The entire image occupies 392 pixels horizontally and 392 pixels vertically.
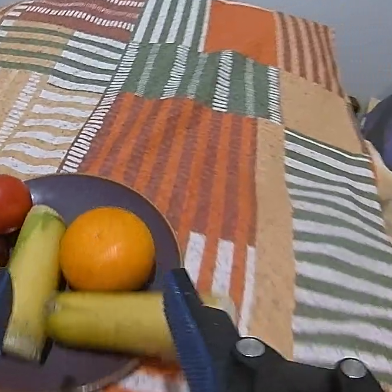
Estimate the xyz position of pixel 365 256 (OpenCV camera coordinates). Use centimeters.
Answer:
(16.1, 5.4, 31.0)

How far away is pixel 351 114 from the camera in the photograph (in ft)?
1.635

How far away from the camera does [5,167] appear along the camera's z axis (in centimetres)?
31.9

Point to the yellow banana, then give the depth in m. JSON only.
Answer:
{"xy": [108, 323], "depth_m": 0.186}

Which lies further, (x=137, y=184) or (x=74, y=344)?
(x=137, y=184)

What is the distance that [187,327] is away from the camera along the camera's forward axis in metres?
0.093

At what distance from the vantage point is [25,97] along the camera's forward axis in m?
0.393

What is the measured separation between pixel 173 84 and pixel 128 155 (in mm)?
139

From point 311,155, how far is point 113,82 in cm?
25.5

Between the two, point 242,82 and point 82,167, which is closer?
point 82,167

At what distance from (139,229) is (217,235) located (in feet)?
0.274

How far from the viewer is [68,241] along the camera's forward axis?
0.742 feet

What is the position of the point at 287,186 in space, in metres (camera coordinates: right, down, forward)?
(0.094, -0.010, 0.362)

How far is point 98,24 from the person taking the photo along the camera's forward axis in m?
0.488

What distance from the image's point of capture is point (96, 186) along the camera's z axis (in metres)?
0.301

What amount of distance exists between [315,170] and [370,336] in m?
0.197

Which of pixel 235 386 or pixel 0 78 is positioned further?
pixel 0 78

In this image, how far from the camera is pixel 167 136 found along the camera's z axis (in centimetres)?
37.4
